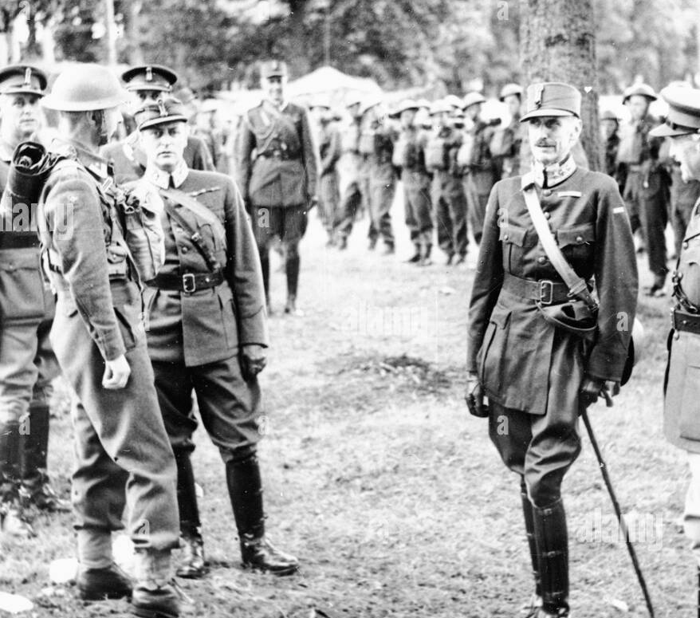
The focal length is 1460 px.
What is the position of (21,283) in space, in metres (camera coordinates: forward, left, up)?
(7.64, 1.71, 0.13)

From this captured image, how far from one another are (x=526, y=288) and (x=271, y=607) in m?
1.79

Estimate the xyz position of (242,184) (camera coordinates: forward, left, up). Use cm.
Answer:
(1340, 98, 114)

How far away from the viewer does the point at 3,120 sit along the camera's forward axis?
25.1 feet

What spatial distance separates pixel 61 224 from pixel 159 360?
37.5 inches

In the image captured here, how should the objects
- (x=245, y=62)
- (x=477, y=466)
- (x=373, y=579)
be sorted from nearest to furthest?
1. (x=373, y=579)
2. (x=477, y=466)
3. (x=245, y=62)

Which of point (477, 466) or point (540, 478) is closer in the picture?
point (540, 478)

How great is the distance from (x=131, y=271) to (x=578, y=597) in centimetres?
248

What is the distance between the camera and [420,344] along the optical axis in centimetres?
1229

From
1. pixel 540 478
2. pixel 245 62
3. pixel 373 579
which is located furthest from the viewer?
pixel 245 62

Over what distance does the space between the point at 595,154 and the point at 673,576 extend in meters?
5.21

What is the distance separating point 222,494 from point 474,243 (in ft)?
39.9

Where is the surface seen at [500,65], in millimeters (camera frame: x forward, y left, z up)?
(57215, -5886, 9513)

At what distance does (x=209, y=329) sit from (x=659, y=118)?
376 inches

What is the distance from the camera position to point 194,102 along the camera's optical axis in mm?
25588

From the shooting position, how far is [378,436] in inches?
374

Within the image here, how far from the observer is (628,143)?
1547 centimetres

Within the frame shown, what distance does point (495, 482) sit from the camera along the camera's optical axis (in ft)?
27.7

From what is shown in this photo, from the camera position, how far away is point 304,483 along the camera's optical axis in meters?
8.59

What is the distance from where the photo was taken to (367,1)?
119 feet

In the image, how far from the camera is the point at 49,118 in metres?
20.4

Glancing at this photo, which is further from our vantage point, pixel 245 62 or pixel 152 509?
pixel 245 62
